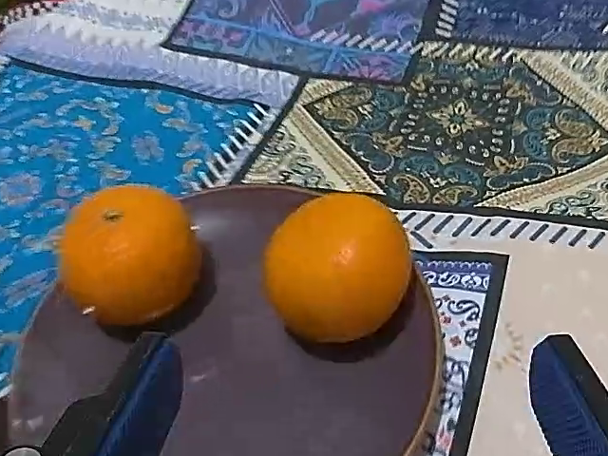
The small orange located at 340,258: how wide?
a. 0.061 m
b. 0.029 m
a.
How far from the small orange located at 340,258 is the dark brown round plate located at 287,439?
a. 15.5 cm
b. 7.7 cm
b.
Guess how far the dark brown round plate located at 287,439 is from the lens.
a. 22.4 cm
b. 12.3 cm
a.
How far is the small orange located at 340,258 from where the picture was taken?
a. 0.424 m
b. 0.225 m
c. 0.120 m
b.
